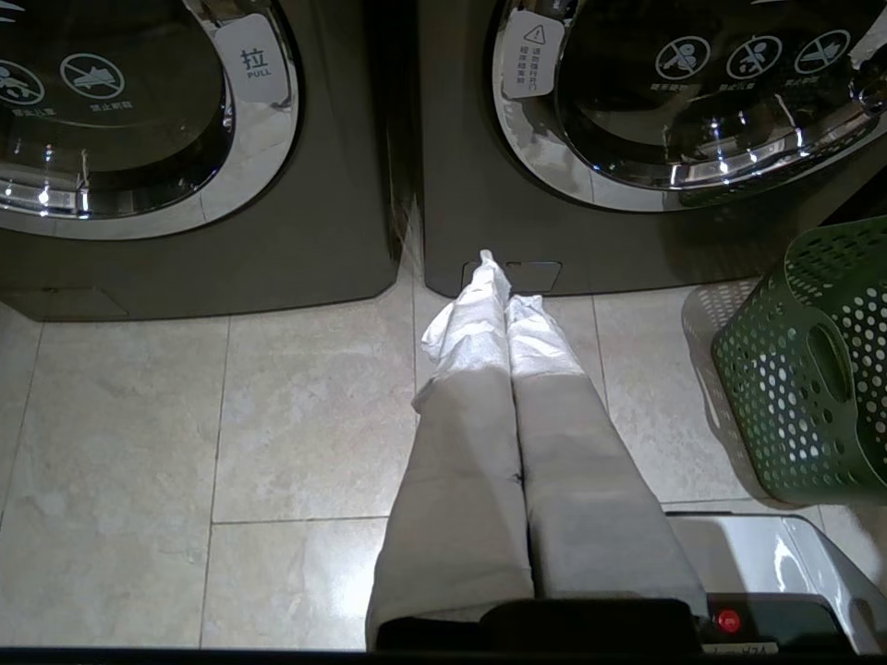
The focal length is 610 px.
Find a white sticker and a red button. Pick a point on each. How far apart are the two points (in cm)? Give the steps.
White sticker: at (535, 30), depth: about 56.8 cm
Red button: at (728, 617), depth: about 71.7 cm
Gap in the image plane: about 67.4 cm
Depth gap = 71.7 - 56.8 = 14.9 cm
Total distance = sqrt(gap in the image plane^2 + depth gap^2) = sqrt(67.4^2 + 14.9^2) = 69.0 cm
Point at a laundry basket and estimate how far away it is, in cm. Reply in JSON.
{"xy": [880, 386], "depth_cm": 100.4}
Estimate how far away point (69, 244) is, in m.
0.84
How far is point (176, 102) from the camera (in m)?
0.63
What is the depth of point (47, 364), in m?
1.09
